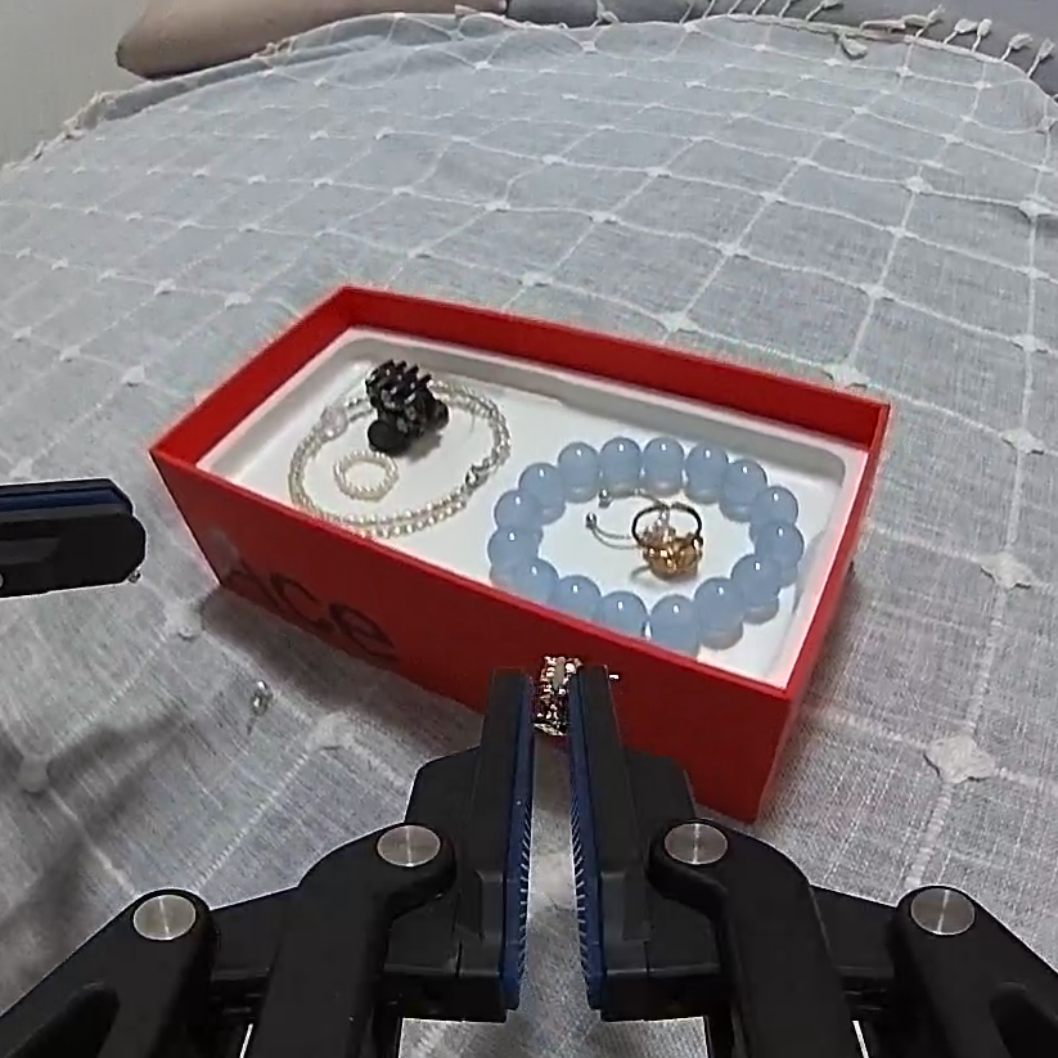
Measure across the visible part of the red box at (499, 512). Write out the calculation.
True span ≈ 10.7 cm
Edge pixels: (432, 689), (571, 327)
Span in the image = √((571 − 432)² + (689 − 327)²) = 388 px
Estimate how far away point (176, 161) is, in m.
0.576
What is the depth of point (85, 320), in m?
0.387
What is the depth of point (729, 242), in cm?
36.4
